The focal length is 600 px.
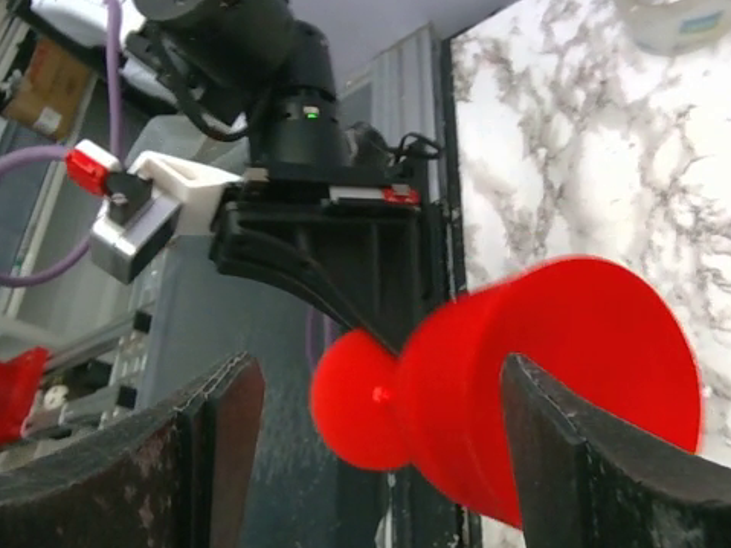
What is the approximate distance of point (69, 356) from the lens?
0.998 meters

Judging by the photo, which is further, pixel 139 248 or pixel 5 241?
pixel 5 241

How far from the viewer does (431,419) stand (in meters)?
0.177

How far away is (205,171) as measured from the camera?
0.976ft

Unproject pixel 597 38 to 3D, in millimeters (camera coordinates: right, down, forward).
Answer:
(227, -230, 574)

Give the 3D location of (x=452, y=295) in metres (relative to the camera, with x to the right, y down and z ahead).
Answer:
(0.083, 0.020, 0.563)

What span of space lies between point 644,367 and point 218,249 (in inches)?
8.44

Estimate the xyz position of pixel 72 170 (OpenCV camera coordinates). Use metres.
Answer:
(-0.130, -0.046, 0.274)

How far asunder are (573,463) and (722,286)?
0.389 metres

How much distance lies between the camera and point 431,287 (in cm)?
57.5

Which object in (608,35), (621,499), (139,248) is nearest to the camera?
(621,499)

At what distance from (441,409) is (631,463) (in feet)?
0.317

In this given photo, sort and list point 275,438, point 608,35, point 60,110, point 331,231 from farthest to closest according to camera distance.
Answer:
point 60,110 > point 275,438 > point 608,35 > point 331,231

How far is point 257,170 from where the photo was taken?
285 millimetres

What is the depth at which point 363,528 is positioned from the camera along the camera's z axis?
0.511 meters

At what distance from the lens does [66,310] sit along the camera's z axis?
2.256 meters

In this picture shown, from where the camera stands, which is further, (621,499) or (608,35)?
(608,35)

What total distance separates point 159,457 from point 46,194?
7.918ft

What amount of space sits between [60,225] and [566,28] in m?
2.171

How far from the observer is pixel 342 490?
21.43 inches

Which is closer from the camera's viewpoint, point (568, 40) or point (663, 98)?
point (663, 98)

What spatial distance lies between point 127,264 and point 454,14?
1.997ft

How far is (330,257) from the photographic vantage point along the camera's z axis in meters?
0.314
